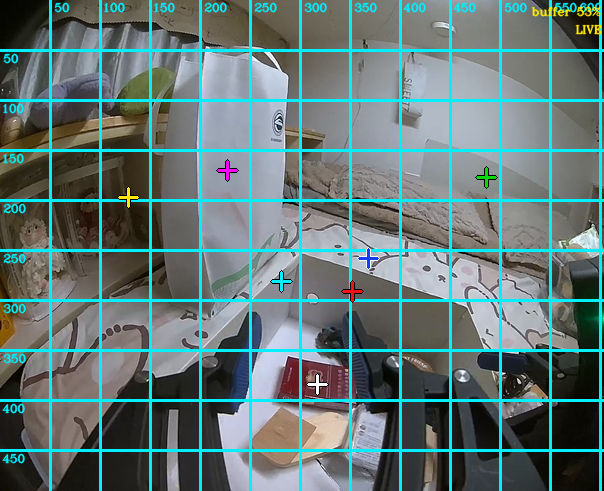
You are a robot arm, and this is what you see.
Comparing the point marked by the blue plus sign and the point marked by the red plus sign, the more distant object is the point marked by the blue plus sign.
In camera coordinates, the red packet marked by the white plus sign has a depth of 9.4 inches.
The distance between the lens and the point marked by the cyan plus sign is 11.1 inches.
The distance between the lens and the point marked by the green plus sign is 34.8 inches.
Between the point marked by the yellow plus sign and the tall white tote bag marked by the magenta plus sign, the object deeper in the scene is the point marked by the yellow plus sign.
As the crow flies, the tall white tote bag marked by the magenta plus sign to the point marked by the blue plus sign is 16.5 inches.
